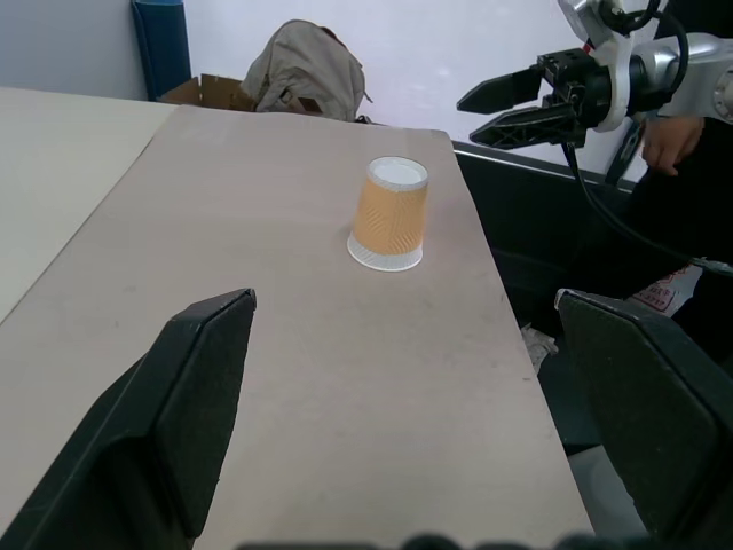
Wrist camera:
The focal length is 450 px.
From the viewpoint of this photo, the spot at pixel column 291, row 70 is 1099 mm away.
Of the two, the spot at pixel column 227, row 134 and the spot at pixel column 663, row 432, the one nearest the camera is the spot at pixel column 663, row 432.
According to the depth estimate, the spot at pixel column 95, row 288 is 357 mm from the camera.
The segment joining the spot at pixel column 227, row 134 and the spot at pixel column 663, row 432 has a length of 617 mm.
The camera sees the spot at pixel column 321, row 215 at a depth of 469 mm.
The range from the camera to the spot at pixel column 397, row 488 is 257 mm.
